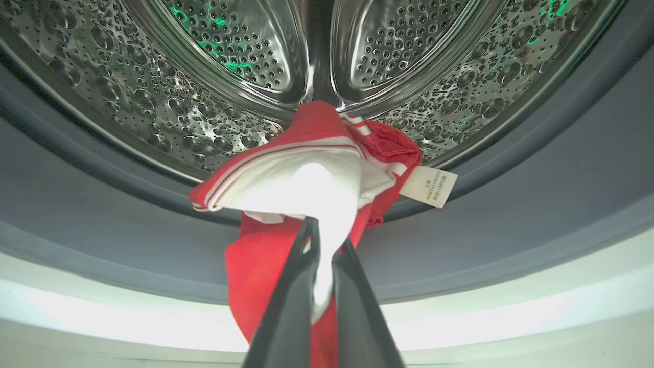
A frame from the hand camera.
[request] Determine whether pixel (508, 337) is located at a distance greater than 340 mm from the camera.
[reply] No
[request] For this photo, is pixel (221, 317) or pixel (561, 285) closer to the camera?
[reply] pixel (561, 285)
[request] How far is pixel (55, 319) from me, looking through this camera (mm)? Digits only.
[reply] 150
[request] From the camera, how far is pixel (461, 317) (mm)? Digits only.
[reply] 161
[request] I want to know how far pixel (55, 319) is from pixel (497, 329). (Unit: mm) Digits only.
[reply] 282
[request] depth from camera for pixel (497, 329)
(Unit: mm) Digits only.
[reply] 156
[request] How far back from the lens is pixel (570, 286) (mm)? Digits only.
[reply] 125
